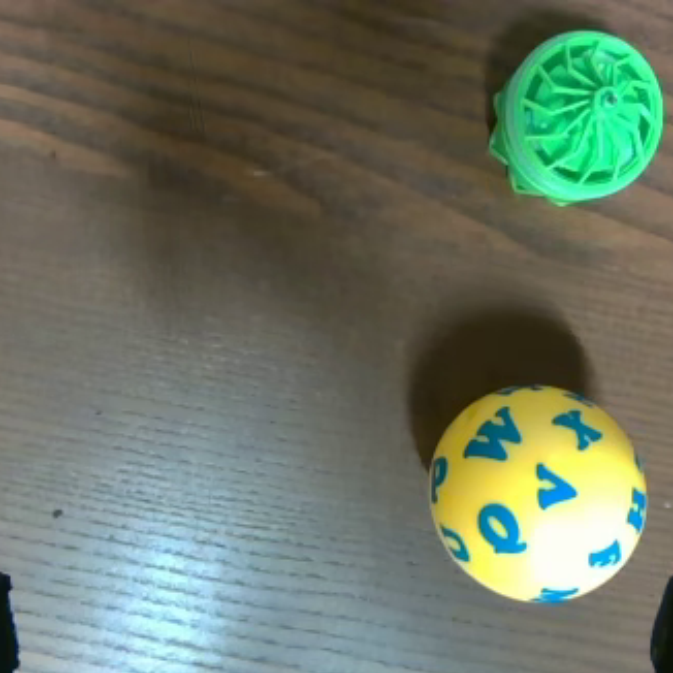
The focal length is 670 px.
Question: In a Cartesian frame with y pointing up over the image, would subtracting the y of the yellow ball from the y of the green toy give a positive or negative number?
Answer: Positive

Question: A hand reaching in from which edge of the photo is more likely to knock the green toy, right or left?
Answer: Right

